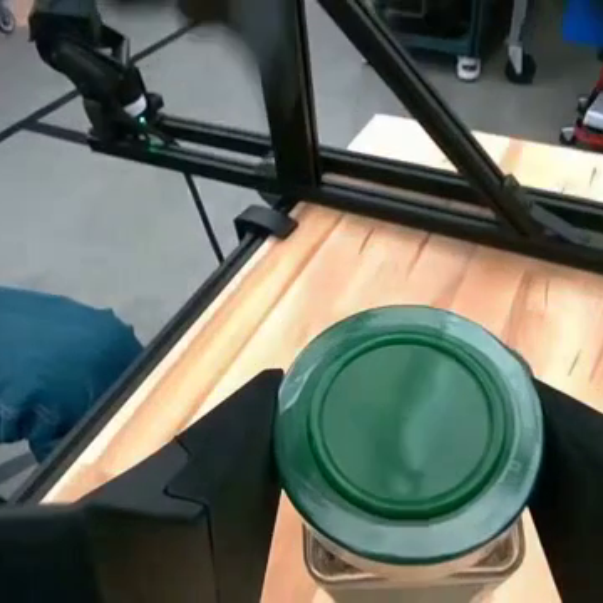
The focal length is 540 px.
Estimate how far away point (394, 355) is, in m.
0.091
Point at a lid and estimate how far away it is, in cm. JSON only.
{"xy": [409, 424], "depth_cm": 8.4}
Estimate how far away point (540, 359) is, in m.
0.398
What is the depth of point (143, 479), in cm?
6.4
